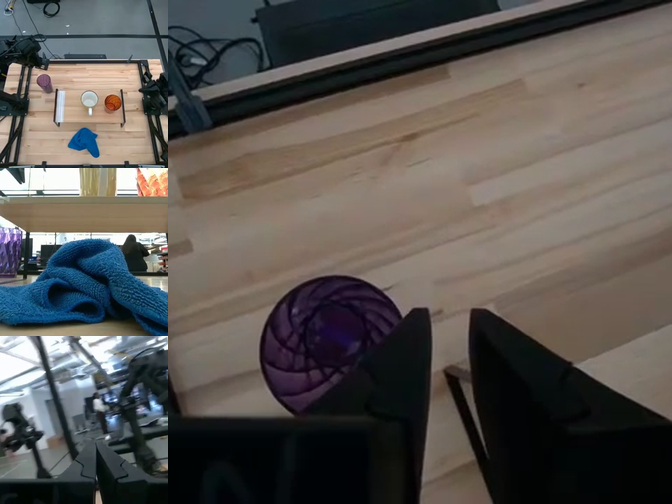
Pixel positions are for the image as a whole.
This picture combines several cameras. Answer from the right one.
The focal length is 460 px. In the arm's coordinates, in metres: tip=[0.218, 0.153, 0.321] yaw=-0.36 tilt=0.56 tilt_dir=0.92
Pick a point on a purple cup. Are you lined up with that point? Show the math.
Purple cup: pixel (328, 343)
Going straight down, the gripper lands at: (360, 339)
Gap right in the image ≈ -0.030 m
Gap up in the image ≈ -0.004 m
Image right, in the arm's axes = (cos(yaw), sin(yaw)) = (cos(-0.36), sin(-0.36)) = (0.936, -0.352)
Image up, in the arm's axes = (-sin(yaw), cos(yaw)) = (0.352, 0.936)
Move = gap right · image right + gap up · image up = -0.030 · (0.936, -0.352) + (-0.004) · (0.352, 0.936) = (-0.029, 0.007) m
Goal = tip + move = (0.218, 0.153) + (-0.029, 0.007) = (0.189, 0.160) m
Length of the move = √((-0.029)² + 0.007²) = 0.030 m
Lined up (within 0.02 m)? 0.030 ≥ 0.02, so no
